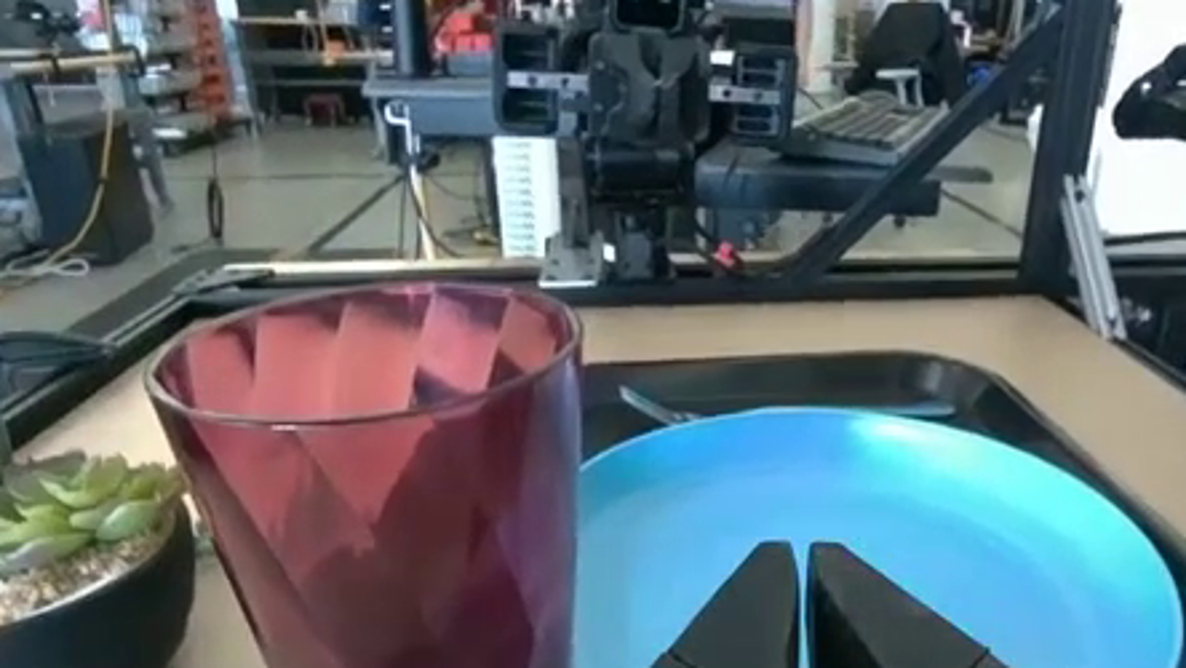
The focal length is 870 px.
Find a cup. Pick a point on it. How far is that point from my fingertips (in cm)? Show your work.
Where the fingertips would meet: at (803, 581), depth ≈ 11.0 cm
Cup: at (439, 658), depth ≈ 19.1 cm
Forward = object depth − fingertip depth = 19.1 − 11.0 = 8.1 cm
Right of the fingertips ≈ -7.3 cm
Down from the fingertips ≈ 3.2 cm
Total distance = √(forward² + right² + down²) = √(8.1² + (-7.3)² + 3.2²) = 11.4 cm
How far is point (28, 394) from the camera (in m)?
0.55
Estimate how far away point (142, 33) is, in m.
4.84
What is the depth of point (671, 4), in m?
0.54
